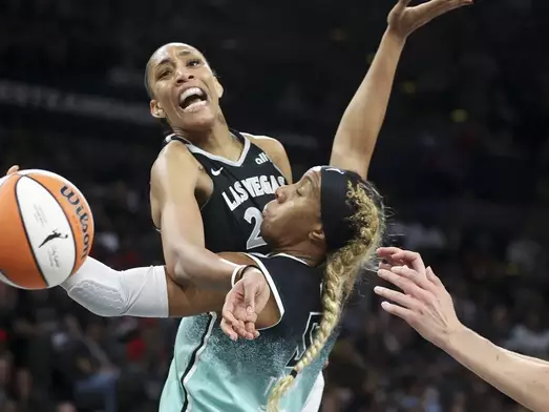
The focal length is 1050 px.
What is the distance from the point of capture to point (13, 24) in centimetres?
921

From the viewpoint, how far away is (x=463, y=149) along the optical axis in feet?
36.1

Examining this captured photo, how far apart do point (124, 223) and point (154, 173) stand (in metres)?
5.19

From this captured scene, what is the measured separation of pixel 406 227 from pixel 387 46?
638 cm

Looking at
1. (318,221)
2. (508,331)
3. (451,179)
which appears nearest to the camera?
(318,221)

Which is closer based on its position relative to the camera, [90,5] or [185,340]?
[185,340]

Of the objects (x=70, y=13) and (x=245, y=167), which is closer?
(x=245, y=167)

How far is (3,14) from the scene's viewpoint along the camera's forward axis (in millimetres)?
9282

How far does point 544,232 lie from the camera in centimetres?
1083

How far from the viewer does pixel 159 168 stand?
141 inches

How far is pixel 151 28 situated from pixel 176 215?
7009 mm

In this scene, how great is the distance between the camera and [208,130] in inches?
149

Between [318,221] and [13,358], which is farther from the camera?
[13,358]

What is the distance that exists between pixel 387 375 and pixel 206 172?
4.82m

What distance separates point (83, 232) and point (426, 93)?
851 cm

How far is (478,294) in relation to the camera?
32.0 ft

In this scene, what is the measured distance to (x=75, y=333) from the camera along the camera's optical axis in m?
7.17

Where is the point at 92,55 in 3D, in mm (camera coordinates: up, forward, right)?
(1377, 9604, -1660)

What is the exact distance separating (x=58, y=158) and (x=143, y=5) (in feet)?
7.22

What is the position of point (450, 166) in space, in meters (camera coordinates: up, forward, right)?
(0.40, 10.81, 1.80)

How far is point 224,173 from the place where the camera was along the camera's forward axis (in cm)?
369

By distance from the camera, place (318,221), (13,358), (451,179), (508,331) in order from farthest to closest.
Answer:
1. (451,179)
2. (508,331)
3. (13,358)
4. (318,221)

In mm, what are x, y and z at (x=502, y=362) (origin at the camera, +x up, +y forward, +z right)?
(-366, 2486, 534)
